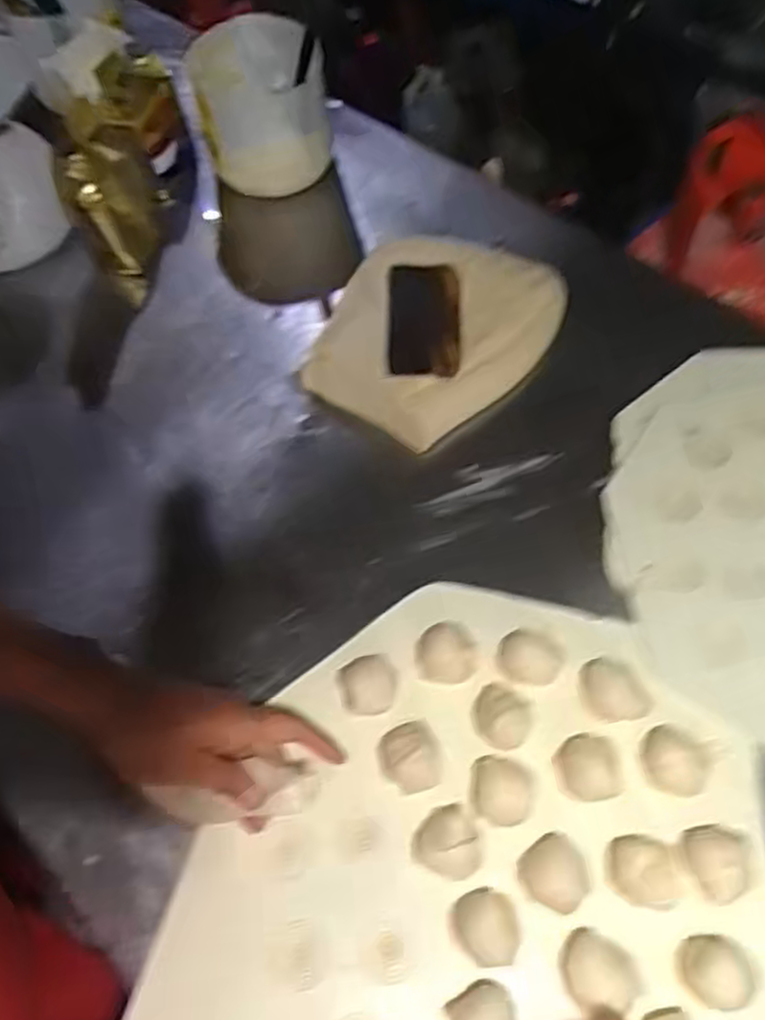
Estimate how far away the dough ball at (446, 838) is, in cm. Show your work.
Edges: (451, 804), (451, 879)
Physical span ≈ 5.5 cm
Span in the image = 879 − 804 = 75 px
Focal length ≈ 760 px
Distance from the camera = focal length × physical span ÷ span in the image = 760 × 5.5 ÷ 75 = 55.7 cm
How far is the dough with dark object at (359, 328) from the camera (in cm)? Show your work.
Edges: (510, 252), (399, 443)
Physical span ≈ 23.6 cm
Span in the image = √((510 − 399)² + (443 − 252)²) = 221 px
Distance from the camera = focal length × physical span ÷ span in the image = 760 × 23.6 ÷ 221 = 81.2 cm
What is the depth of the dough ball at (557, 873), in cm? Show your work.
Edges: (529, 847), (581, 902)
Physical span ≈ 5.5 cm
Span in the image = √((581 − 529)² + (902 − 847)²) = 76 px
Distance from the camera = focal length × physical span ÷ span in the image = 760 × 5.5 ÷ 76 = 55.0 cm
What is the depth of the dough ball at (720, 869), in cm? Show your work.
Edges: (716, 825), (716, 903)
Physical span ≈ 5.5 cm
Span in the image = 903 − 825 = 78 px
Distance from the camera = focal length × physical span ÷ span in the image = 760 × 5.5 ÷ 78 = 53.6 cm
